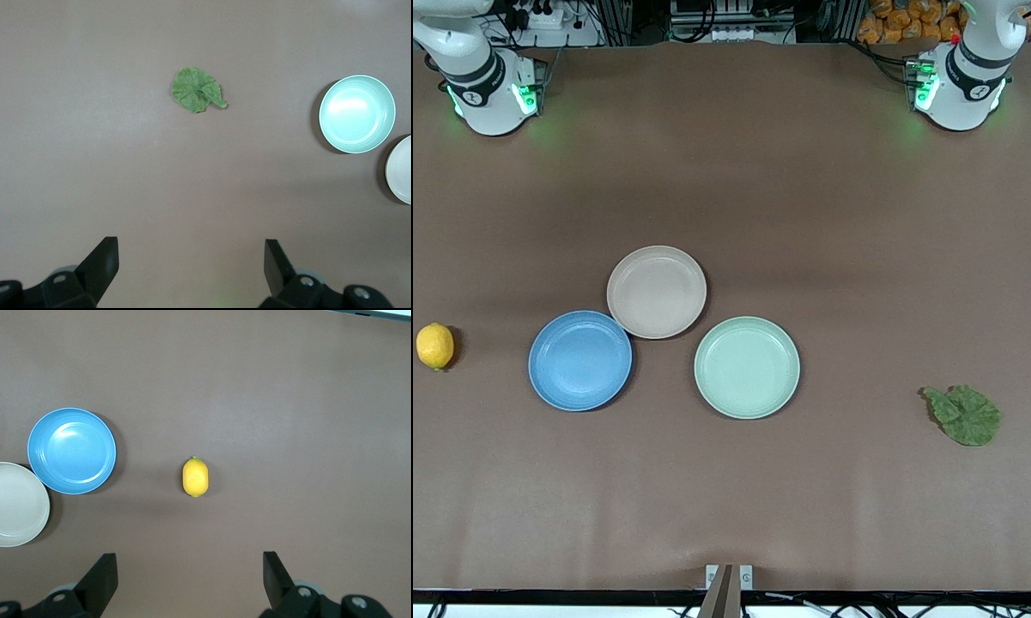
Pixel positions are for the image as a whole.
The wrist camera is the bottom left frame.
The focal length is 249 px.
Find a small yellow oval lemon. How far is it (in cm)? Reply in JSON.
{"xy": [196, 476], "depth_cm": 53.8}
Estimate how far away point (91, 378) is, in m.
0.57
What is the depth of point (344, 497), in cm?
61.7
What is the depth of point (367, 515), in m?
0.62
